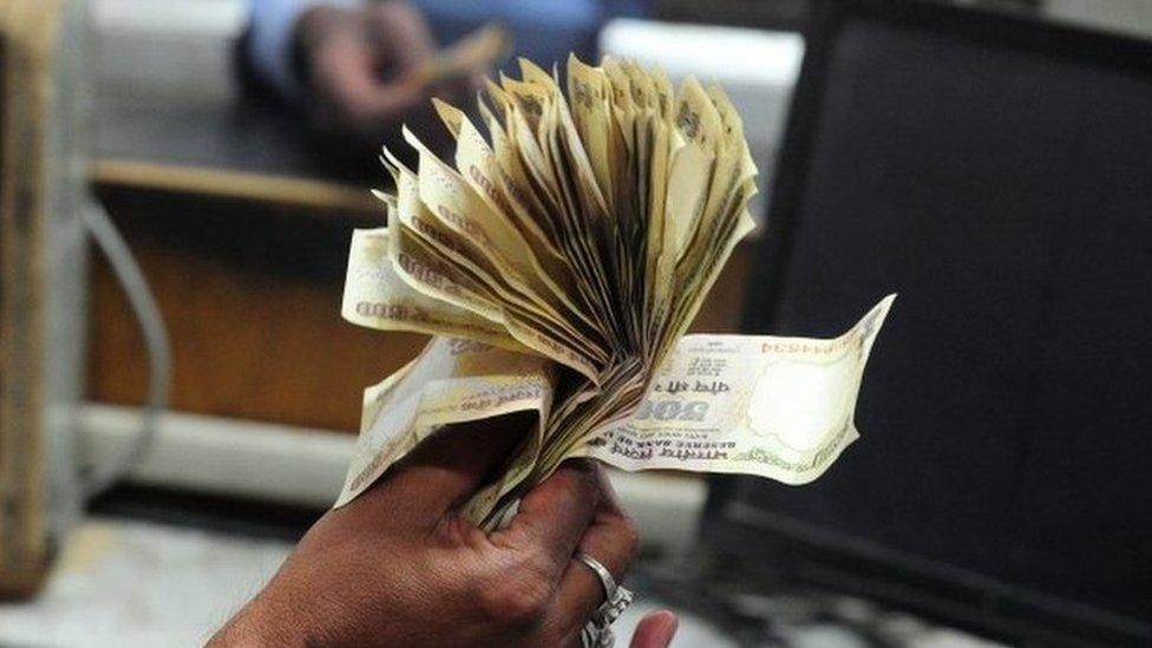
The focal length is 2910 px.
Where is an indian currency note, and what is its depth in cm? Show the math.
Position in the image: (747, 406)
Endpoints: (575, 453), (863, 371)
Size in pixels = sqrt((863 - 575)^2 + (453 - 371)^2) = 299 px
Physical size ≈ 10.2 cm
Distance from the camera = focal length * physical size / size in pixels = 2910 * 10.2 / 299 = 99.3 cm
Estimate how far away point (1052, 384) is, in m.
1.423
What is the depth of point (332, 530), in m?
1.002
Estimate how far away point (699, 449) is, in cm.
98.4
